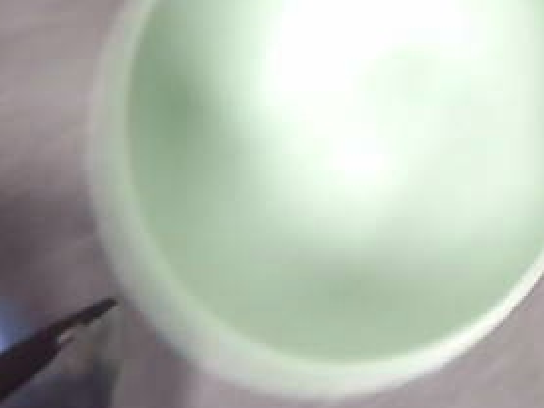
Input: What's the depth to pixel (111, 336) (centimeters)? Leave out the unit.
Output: 10.4
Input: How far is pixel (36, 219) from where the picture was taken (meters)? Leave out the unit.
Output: 0.335
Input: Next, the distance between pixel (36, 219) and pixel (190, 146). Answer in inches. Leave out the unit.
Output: 3.4
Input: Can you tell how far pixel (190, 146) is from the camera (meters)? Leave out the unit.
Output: 0.276
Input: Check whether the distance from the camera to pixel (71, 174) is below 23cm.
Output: No.
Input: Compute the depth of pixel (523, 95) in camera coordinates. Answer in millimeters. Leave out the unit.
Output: 239
